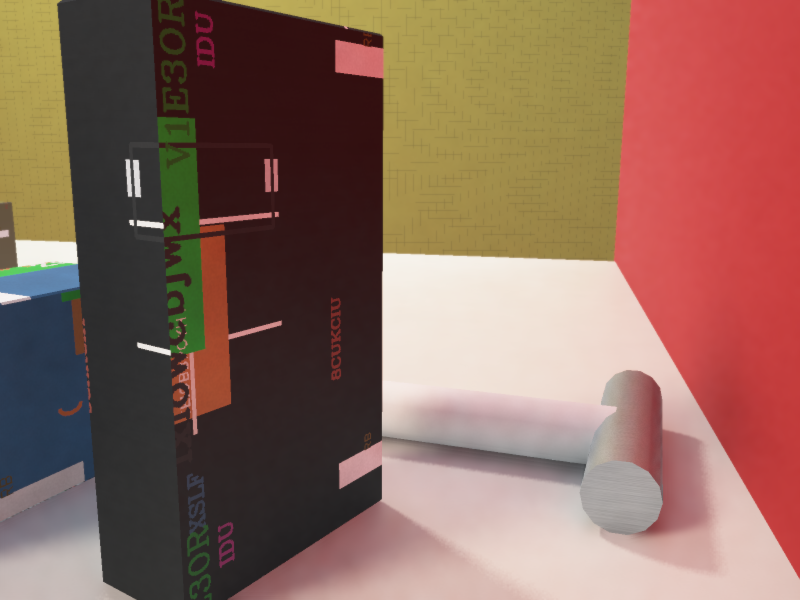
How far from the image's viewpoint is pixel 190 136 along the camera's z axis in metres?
0.18

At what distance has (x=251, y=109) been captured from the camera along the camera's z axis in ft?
0.66

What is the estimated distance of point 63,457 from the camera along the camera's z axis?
11.06 inches

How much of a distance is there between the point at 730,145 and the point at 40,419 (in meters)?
0.31

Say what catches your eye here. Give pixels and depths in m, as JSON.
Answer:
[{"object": "box", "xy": [225, 283], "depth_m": 0.201}]

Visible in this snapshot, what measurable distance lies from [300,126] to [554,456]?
17.1 cm

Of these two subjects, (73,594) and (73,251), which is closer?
(73,594)

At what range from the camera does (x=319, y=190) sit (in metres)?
0.23

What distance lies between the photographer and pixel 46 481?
0.28 meters

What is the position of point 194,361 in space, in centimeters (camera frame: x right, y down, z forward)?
(-5.3, 1.6, 19.5)

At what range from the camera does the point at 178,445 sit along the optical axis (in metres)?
0.19

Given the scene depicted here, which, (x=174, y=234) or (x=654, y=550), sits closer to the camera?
(x=174, y=234)

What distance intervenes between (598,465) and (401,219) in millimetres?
2834

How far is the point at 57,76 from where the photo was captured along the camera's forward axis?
289.9cm

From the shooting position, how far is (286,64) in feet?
0.69

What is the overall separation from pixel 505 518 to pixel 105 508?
133mm

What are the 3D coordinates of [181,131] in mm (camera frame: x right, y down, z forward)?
(-53, -41, 183)

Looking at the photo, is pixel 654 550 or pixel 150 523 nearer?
pixel 150 523
